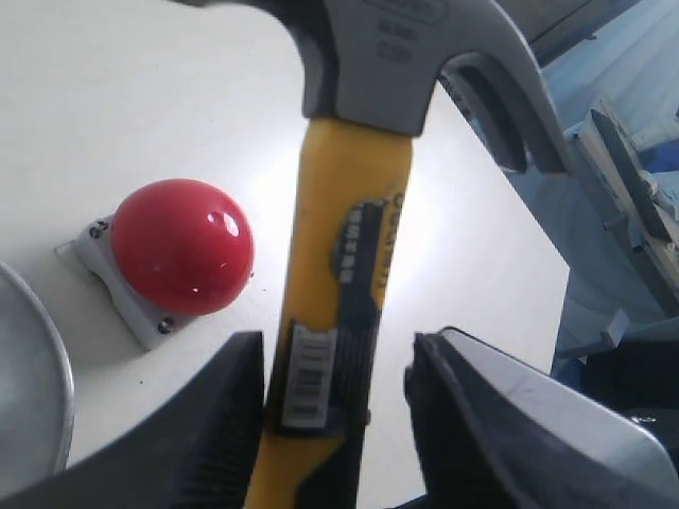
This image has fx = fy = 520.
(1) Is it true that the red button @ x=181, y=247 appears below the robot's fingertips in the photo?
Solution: No.
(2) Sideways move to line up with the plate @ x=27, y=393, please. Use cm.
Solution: 15.3 cm left.
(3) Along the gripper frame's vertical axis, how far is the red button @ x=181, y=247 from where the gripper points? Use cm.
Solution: Go 3.9 cm down.
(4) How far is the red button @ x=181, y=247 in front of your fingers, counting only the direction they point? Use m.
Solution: Roughly 0.170 m.
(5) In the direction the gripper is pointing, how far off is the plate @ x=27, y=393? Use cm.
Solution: Approximately 11.2 cm.
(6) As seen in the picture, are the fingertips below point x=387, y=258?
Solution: Yes.
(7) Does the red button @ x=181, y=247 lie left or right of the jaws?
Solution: The answer is left.
